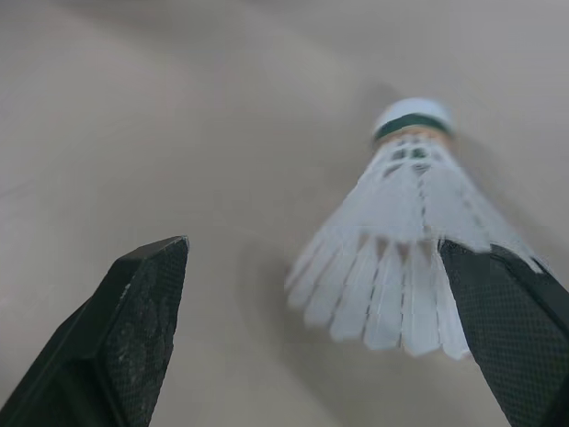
(1) Tell me how far into the scene the surface at column 527, row 220 sits, measured from the camera.
Solution: 12.6cm
(2) I'd like the distance from the camera to the surface at column 407, row 290.
Solution: 11.7cm
(3) Point to the shuttlecock, then give the depth in centimeters.
Solution: column 407, row 258, 11.9cm
